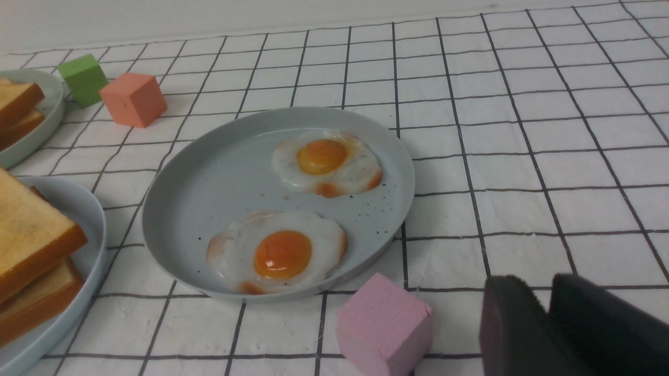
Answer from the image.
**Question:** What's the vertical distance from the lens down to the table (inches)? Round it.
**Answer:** It's 9 inches up.

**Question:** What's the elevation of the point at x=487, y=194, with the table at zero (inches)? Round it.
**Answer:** It's 0 inches up.

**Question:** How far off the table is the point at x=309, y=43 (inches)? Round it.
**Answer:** Its height is 0 inches.

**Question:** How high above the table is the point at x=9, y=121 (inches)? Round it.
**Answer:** Its height is 1 inch.

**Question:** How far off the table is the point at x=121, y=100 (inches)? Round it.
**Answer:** It's 1 inch up.

